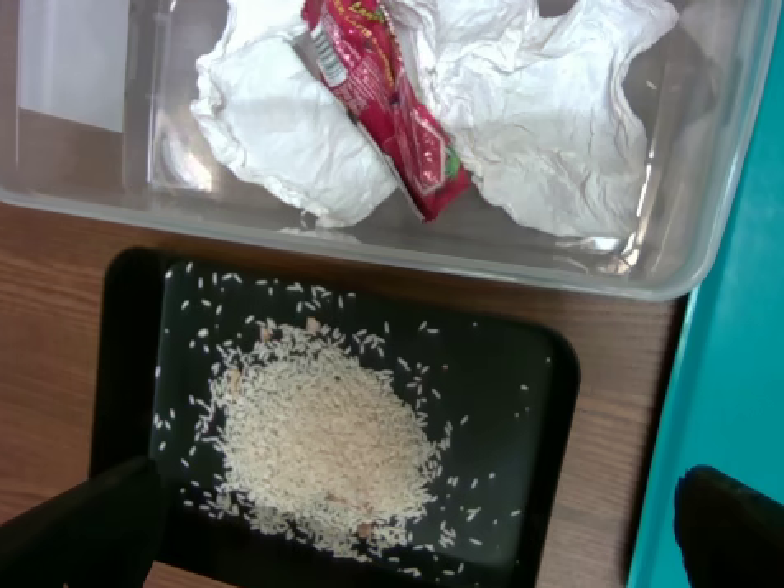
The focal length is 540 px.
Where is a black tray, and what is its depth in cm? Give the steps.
Pixel: (499, 354)
Opposite edges: (98, 400), (553, 489)
Span in the image = sqrt((553 - 98)^2 + (489 - 400)^2) = 464 px
Actual span: about 27.5 cm
Distance = focal length * actual span / span in the image = 540 * 27.5 / 464 = 32.0 cm
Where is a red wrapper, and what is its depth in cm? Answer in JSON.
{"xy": [353, 38], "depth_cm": 26.8}
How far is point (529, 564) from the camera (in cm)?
30.7
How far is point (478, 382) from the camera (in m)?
0.306
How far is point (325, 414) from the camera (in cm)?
32.6
